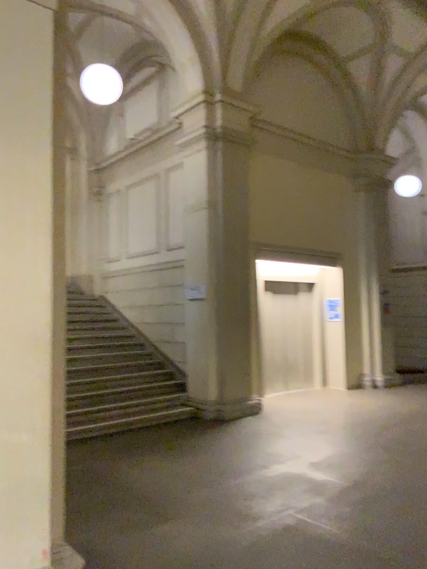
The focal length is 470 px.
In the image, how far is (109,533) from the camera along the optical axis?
320 cm

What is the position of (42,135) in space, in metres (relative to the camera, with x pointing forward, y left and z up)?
(2.41, 0.88, 0.75)

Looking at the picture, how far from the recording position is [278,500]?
12.3 ft

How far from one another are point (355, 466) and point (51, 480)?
3154 millimetres

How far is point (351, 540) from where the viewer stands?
310cm

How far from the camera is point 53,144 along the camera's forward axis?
2.44 metres

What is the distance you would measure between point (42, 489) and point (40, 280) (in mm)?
1028

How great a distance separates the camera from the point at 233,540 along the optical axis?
122 inches

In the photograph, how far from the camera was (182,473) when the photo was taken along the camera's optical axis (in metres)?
4.34

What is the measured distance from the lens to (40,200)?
7.81ft

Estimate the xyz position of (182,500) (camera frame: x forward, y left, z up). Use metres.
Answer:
(3.76, 0.25, -1.73)

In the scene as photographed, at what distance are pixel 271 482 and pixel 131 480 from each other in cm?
124

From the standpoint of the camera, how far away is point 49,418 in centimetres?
233

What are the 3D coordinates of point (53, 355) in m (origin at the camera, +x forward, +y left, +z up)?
(2.37, 0.81, -0.37)

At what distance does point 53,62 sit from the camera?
2.49 m
